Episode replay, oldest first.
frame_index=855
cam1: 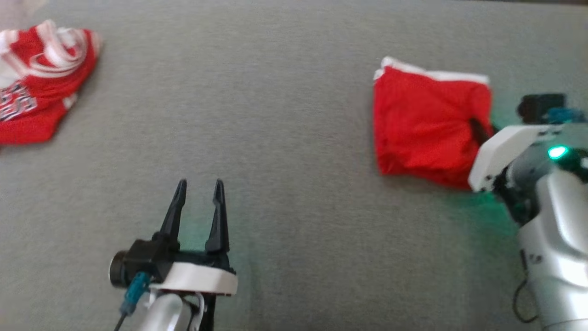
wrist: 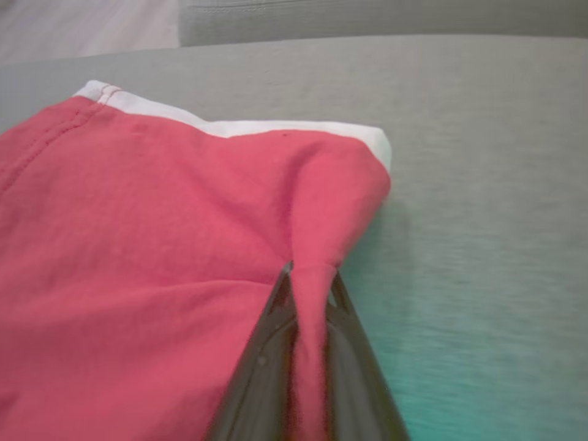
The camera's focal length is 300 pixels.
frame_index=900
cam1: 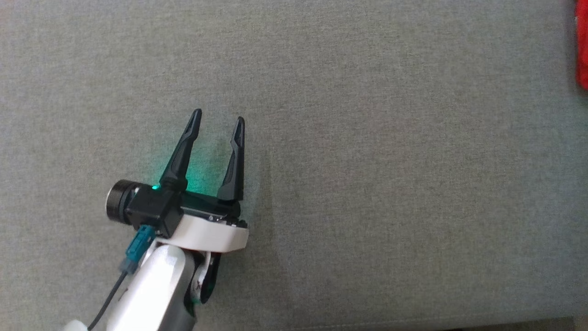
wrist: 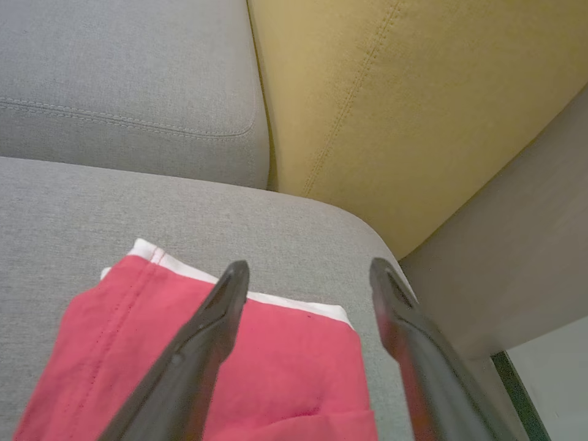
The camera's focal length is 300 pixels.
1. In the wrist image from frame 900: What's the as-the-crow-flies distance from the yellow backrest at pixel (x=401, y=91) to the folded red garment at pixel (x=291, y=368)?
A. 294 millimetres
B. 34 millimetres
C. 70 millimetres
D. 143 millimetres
A.
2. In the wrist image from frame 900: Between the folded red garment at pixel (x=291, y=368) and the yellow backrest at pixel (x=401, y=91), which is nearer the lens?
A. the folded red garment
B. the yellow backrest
A.
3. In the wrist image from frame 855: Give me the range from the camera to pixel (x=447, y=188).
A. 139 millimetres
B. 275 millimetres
A.
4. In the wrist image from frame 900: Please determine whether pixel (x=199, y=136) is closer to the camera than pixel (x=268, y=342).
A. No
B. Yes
A.
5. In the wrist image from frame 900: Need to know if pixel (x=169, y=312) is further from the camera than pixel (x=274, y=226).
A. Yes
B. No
B.
